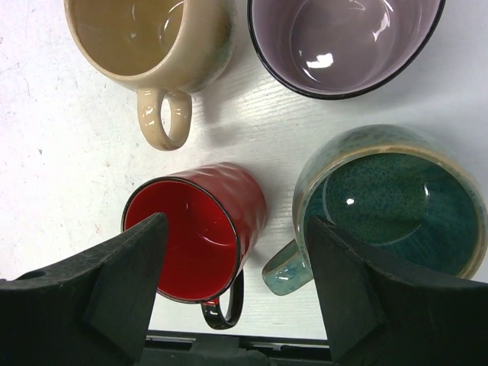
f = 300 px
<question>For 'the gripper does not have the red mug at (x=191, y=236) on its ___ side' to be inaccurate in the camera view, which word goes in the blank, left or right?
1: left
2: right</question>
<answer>1</answer>
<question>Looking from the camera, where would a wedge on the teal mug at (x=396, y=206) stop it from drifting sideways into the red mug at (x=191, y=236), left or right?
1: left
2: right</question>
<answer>1</answer>
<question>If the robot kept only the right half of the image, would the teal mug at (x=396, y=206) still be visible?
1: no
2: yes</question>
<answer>2</answer>
